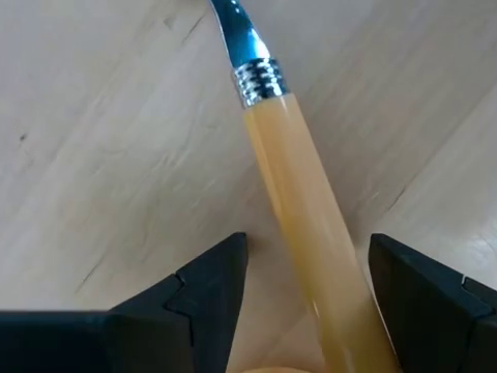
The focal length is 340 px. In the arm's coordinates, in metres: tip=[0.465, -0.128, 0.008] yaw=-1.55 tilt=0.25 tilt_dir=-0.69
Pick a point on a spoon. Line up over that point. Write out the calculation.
Spoon: at (297, 217)
Going straight down, the gripper lands at: (306, 248)
Offset right in the picture: about -0.007 m
Offset up in the picture: about 0.015 m
Picture right, in the arm's axes = (cos(yaw), sin(yaw)) = (cos(-1.55), sin(-1.55)) = (0.021, -1.000)
Picture up, in the arm's axes = (-sin(yaw), cos(yaw)) = (1.000, 0.021)
Move = offset right * picture right + offset up * picture up = -0.007 * (0.021, -1.000) + 0.015 * (1.000, 0.021) = (0.015, 0.007) m
Goal = tip + move = (0.465, -0.128) + (0.015, 0.007) = (0.480, -0.121) m
Length of the move = sqrt(0.015^2 + 0.007^2) = 0.017 m
Lined up already (within 0.02 m)? 0.017 < 0.02, so yes
